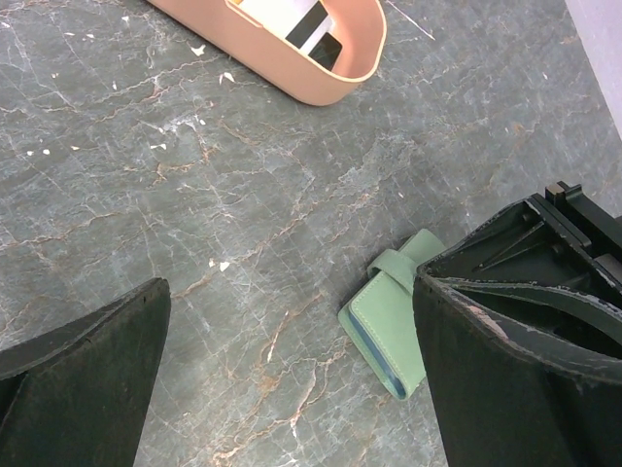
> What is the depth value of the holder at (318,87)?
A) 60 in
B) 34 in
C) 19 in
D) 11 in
D) 11 in
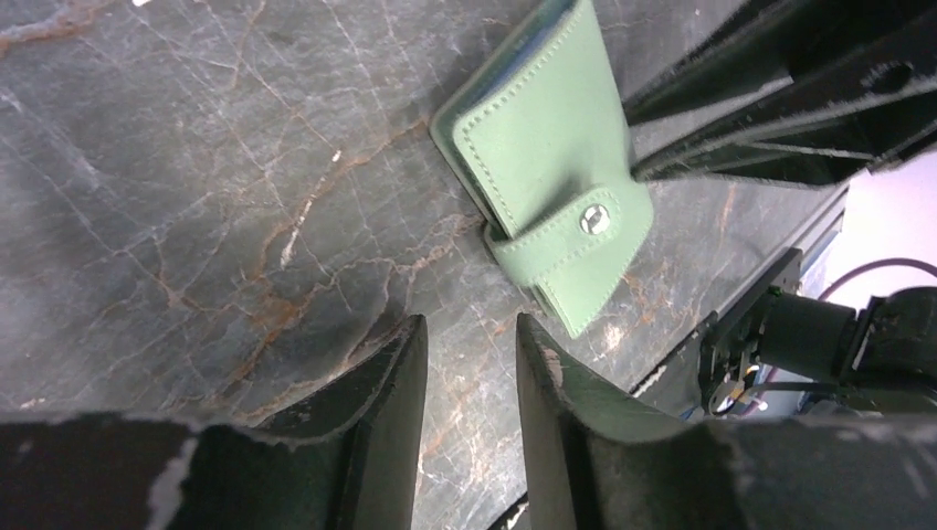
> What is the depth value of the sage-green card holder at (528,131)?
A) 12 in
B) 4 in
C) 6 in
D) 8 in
C) 6 in
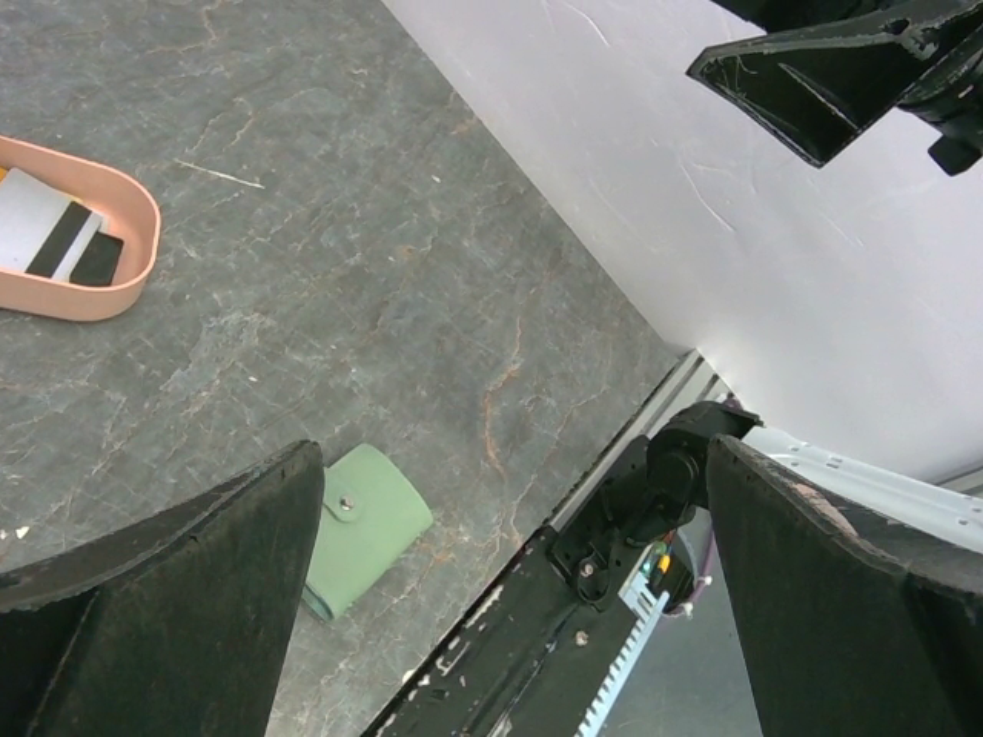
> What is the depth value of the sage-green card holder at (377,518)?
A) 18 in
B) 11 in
A) 18 in
